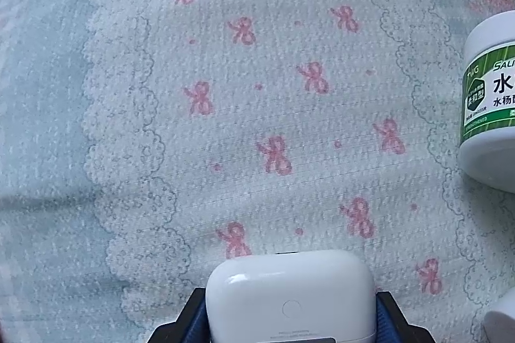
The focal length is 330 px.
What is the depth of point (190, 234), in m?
0.14
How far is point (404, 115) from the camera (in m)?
0.15
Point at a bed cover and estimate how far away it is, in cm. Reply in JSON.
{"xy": [130, 91], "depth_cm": 13.9}
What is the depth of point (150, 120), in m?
0.14
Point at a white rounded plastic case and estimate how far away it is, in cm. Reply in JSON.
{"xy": [297, 312], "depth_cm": 9.7}
